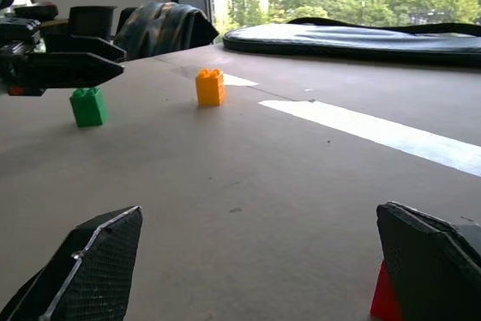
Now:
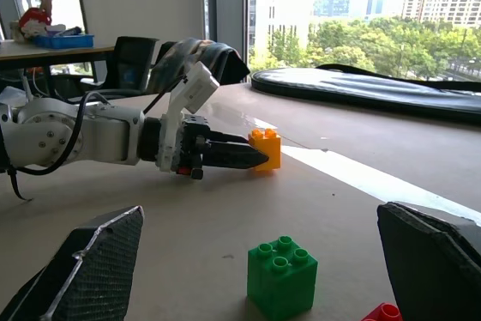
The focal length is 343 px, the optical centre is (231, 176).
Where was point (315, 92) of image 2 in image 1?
[291, 46]
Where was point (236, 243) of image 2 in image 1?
[240, 196]
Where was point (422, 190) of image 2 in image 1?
[414, 129]
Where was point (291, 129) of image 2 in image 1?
[273, 84]
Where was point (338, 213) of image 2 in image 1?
[338, 157]
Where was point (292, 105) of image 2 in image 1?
[268, 61]
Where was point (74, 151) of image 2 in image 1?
moved
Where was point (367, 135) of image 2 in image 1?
[350, 83]
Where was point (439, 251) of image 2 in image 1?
on the gripper
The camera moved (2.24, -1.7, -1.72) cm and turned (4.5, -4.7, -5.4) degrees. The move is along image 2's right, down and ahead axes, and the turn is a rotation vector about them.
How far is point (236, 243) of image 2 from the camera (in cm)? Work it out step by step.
Match in image 1: (240, 196)
Lens distortion: small
Corrected for the turn = (240, 196) rotated by (-4.5, 4.7, 5.4) degrees = (265, 225)
Parallax in x = 265 - 236 = 29 px
Pixels from centre = 265 - 231 = 34 px
Depth = (focal length × move right - pixels from centre × move ahead) / parallax = (343 × 2.24 - 34 × (-1.72)) / 29 = (768.32 - (-58.48)) / 29 = 826.8 / 29 = 28.5 cm
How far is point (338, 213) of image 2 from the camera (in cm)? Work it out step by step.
Match in image 1: (338, 157)
Lens distortion: small
Corrected for the turn = (338, 157) rotated by (-4.5, 4.7, 5.4) degrees = (370, 196)
Parallax in x = 370 - 338 = 32 px
Pixels from centre = 370 - 231 = 139 px
Depth = (focal length × move right - pixels from centre × move ahead) / parallax = (343 × 2.24 - 139 × (-1.72)) / 32 = (768.32 - (-239.08)) / 32 = 1007.4 / 32 = 31.5 cm
